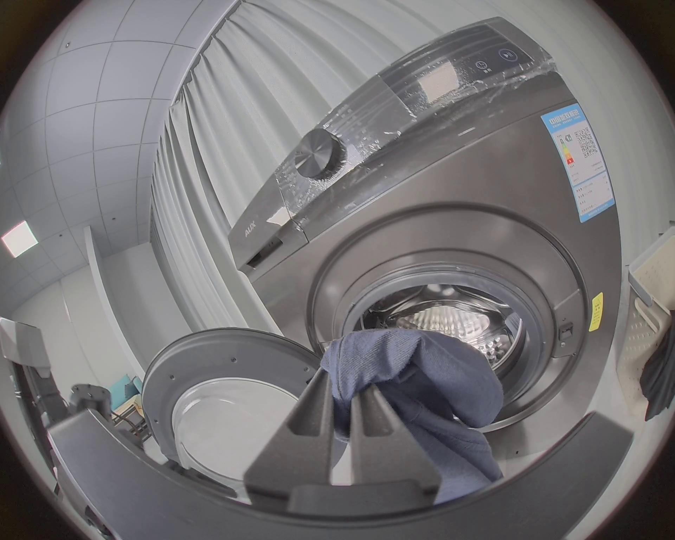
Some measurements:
- Depth comparison between the spot at (335, 228) and the spot at (450, 203): which is farther?
- The spot at (335, 228)
- distance from the spot at (461, 294) to the spot at (450, 203) in cm?
- ~39 cm
- From where this photo was taken, how far away is the spot at (338, 219) in cm?
- ~22 cm
- Distance of the spot at (262, 225) from the lens in cm?
- ~28 cm
- Depth reading at the spot at (309, 221) in cm?
- ~24 cm
